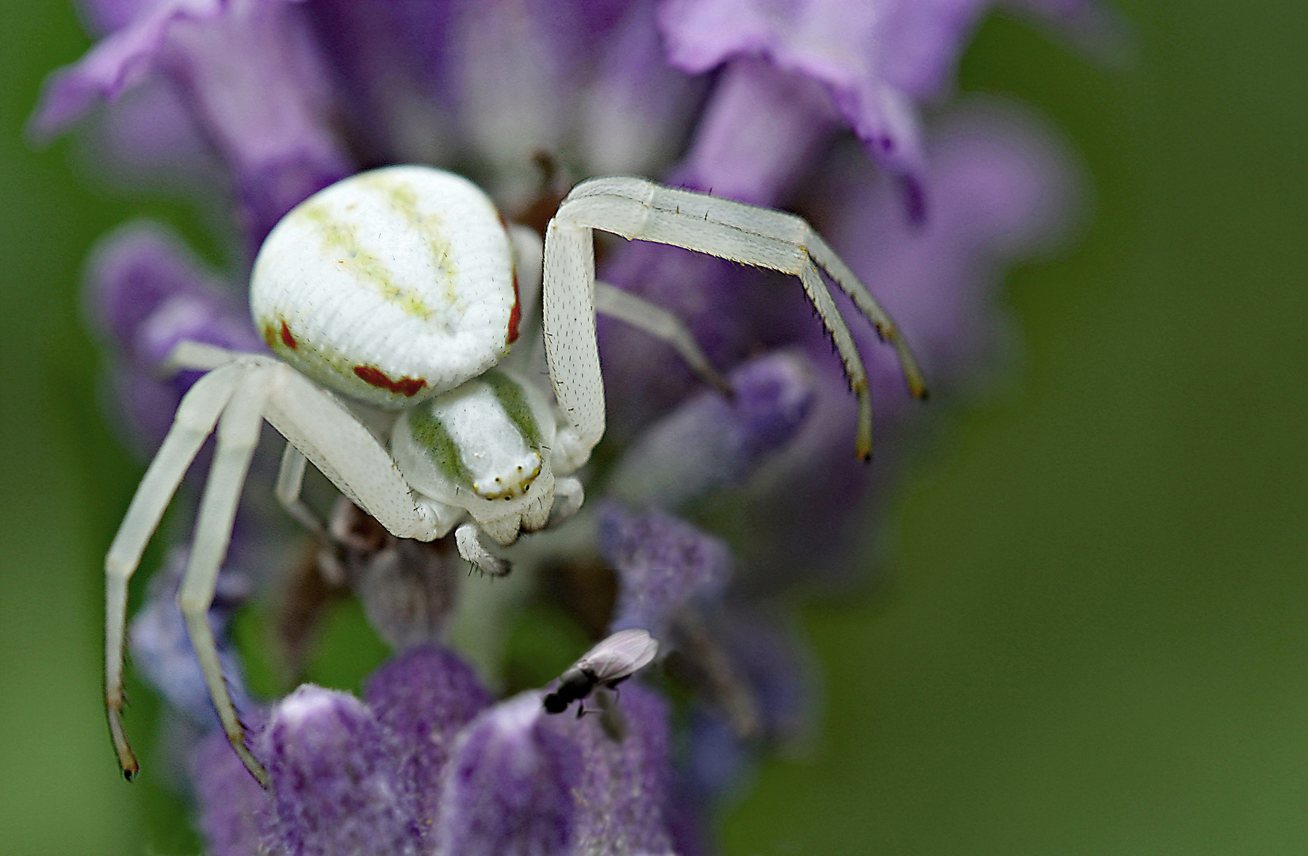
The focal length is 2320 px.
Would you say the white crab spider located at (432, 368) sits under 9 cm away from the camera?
Yes

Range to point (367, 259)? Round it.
6 cm

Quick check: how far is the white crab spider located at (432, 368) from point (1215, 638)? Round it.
3 cm

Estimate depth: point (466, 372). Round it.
6 cm

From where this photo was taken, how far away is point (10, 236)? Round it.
7 cm

